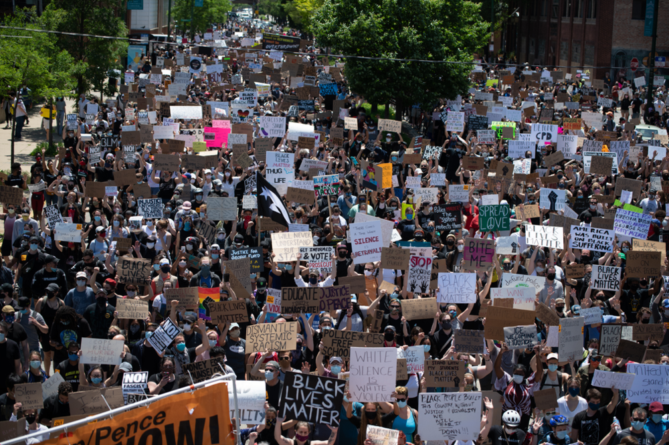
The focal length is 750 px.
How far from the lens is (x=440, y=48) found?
2669 cm

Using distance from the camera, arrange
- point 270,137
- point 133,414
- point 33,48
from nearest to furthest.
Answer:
point 133,414
point 270,137
point 33,48

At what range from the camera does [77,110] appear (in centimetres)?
2877

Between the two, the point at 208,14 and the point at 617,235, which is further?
the point at 208,14

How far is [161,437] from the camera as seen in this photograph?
17.5 feet

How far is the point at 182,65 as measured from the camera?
115 ft

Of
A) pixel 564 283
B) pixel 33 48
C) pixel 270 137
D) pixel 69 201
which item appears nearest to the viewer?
pixel 564 283

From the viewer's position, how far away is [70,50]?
2853 cm

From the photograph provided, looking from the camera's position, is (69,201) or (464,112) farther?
(464,112)

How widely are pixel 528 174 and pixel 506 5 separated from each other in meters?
44.9

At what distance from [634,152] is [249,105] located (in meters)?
11.1

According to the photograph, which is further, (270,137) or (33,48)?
(33,48)

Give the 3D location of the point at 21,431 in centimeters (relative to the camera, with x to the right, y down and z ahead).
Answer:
(-288, 193, 691)

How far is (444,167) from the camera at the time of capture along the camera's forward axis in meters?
18.8

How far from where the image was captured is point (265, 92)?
2797cm

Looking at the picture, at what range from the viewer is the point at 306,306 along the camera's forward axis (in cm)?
932

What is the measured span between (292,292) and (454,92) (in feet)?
63.6

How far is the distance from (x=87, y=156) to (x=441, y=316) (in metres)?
10.7

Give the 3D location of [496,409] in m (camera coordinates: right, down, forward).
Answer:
(1.65, 1.90, 7.65)

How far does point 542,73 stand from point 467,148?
20.3m

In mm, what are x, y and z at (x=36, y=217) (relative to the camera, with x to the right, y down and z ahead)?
(-6006, -94, 15125)

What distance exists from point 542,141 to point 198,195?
9.34 m

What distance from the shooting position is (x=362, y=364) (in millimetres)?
7742
